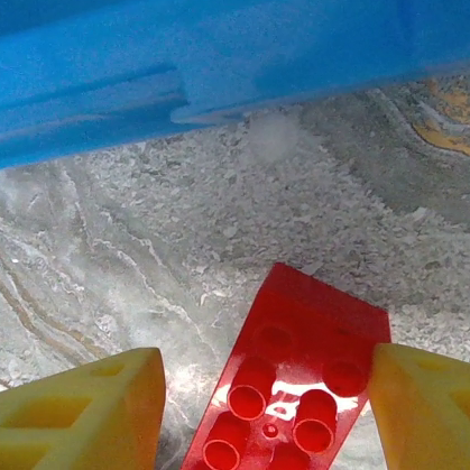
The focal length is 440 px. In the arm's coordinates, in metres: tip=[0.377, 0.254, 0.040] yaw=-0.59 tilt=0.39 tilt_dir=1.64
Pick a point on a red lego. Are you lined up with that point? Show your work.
Red lego: at (289, 397)
Going straight down, the gripper lands at: (274, 358)
Gap right in the image ≈ 0.003 m
Gap up in the image ≈ -0.009 m
Image right, in the arm's axes = (cos(yaw), sin(yaw)) = (cos(-0.59), sin(-0.59)) = (0.831, -0.556)
Image up, in the arm's axes = (-sin(yaw), cos(yaw)) = (0.556, 0.831)
Move = gap right × image right + gap up × image up = 0.003 × (0.831, -0.556) + (-0.009) × (0.556, 0.831) = (-0.003, -0.009) m
Goal = tip + move = (0.377, 0.254) + (-0.003, -0.009) = (0.374, 0.245) m
Distance to move = √((-0.003)² + (-0.009)²) = 0.009 m
Lined up (within 0.02 m)? 0.009 < 0.02, so yes
